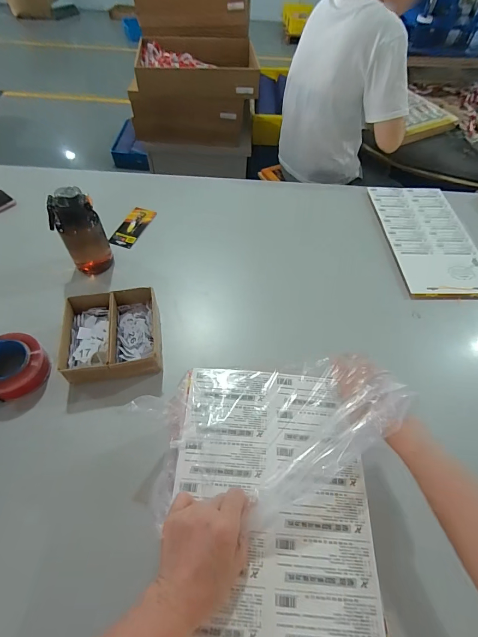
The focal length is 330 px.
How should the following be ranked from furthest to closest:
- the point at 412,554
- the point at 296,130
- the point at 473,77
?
the point at 473,77
the point at 296,130
the point at 412,554

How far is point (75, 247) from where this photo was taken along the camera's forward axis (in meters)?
0.737

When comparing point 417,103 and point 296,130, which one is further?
point 417,103

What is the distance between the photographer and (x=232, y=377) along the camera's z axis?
0.486 metres

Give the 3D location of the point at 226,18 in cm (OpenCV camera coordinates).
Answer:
(-4.9, -121.0, 133.5)

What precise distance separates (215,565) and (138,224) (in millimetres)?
801

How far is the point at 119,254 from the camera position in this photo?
83.3 centimetres

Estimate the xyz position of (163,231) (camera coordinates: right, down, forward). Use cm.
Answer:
(-20.7, -24.0, 91.4)

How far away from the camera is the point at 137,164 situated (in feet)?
6.957

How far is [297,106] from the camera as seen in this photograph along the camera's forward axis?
1.034 metres

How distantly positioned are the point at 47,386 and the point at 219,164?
1.247 meters

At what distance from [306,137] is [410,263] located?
1.776 ft

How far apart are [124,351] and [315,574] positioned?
18.76 inches

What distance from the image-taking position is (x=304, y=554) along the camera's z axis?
0.368 m

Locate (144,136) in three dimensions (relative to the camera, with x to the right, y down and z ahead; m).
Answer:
(-0.393, -0.760, 1.384)

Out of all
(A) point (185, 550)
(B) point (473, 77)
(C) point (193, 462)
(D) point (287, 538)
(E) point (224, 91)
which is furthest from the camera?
(B) point (473, 77)

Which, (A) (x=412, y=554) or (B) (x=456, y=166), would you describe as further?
(B) (x=456, y=166)

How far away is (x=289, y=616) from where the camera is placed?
33.9cm

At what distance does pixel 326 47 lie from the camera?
88.4 cm

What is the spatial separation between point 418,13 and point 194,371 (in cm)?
166.8

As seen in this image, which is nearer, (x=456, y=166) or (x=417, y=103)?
(x=456, y=166)

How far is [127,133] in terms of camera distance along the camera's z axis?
2.188 m

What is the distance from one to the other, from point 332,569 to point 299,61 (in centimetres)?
119.5
